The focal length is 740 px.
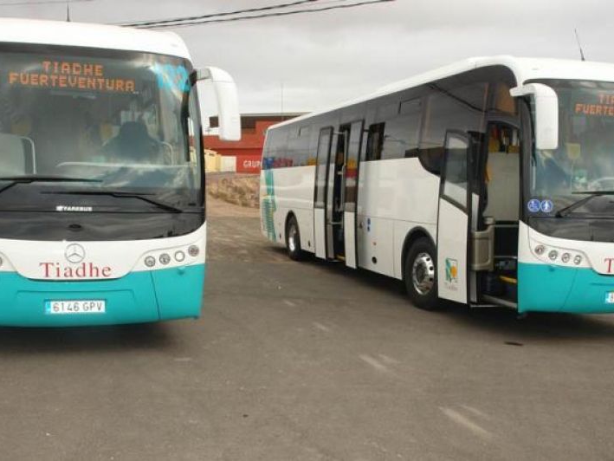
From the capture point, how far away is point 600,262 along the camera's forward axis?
786 cm

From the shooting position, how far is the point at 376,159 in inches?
456

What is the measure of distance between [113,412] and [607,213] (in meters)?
5.44

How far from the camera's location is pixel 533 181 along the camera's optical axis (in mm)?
7805

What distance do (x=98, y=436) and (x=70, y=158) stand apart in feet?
9.19

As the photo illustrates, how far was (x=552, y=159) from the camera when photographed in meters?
7.86

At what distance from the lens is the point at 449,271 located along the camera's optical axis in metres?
9.21

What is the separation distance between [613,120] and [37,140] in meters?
5.93

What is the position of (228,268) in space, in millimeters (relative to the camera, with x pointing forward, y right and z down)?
(14255, -1522, 728)

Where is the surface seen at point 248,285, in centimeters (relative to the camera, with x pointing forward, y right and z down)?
(1199, -96, 89)

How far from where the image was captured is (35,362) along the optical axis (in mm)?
6722

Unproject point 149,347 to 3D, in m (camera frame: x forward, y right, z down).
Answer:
(7.45, -1.59, 1.18)

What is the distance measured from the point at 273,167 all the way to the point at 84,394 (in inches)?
474

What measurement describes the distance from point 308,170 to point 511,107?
22.6 ft

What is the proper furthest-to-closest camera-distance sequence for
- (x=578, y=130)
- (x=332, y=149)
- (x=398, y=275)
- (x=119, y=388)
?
(x=332, y=149), (x=398, y=275), (x=578, y=130), (x=119, y=388)

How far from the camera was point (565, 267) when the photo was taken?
7812 millimetres

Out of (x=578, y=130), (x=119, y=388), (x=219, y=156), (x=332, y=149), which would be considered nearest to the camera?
(x=119, y=388)

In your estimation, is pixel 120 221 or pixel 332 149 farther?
pixel 332 149

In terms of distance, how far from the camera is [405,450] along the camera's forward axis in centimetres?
472

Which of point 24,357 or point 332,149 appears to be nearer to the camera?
point 24,357

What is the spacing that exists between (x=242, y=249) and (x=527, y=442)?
13373 mm

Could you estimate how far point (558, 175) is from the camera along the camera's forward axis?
7863 millimetres

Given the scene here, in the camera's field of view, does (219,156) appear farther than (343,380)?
Yes
